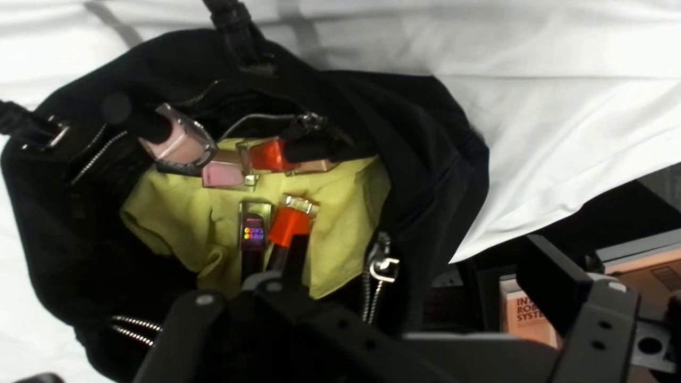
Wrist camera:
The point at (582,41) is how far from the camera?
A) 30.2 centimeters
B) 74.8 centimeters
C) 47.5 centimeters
A
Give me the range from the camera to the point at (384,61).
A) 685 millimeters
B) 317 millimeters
B
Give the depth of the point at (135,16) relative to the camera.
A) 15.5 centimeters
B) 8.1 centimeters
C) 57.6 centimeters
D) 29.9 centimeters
D
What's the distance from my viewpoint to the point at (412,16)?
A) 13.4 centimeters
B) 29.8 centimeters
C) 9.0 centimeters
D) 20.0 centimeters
B
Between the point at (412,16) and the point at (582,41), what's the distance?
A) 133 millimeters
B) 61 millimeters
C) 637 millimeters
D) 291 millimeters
A
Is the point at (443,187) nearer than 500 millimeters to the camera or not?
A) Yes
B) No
A
